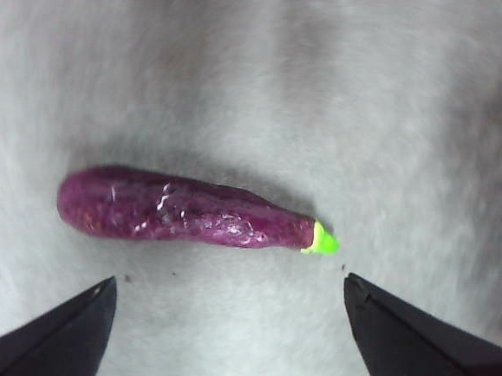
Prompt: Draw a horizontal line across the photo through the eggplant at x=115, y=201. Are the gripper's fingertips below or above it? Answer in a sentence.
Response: The gripper's fingertips appear below the eggplant at x=115, y=201 in the photo.

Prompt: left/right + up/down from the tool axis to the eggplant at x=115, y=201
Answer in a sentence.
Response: To line the gripper up with the eggplant, it should move 2.3 inches left and 0.2 inches up.

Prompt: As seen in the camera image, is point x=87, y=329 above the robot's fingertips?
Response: No.

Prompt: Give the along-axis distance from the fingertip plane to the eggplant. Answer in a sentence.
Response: The approach depth from the fingertips to the eggplant is about 3.0 inches.

